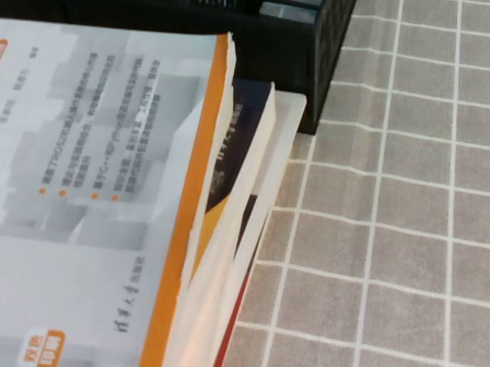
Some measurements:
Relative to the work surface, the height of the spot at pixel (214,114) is 124mm.
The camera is 360mm above the work surface.
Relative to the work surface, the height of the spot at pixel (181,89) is 125mm.
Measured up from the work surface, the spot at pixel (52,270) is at 120mm.
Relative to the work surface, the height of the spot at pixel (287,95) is 47mm.
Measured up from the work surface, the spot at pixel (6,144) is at 122mm.
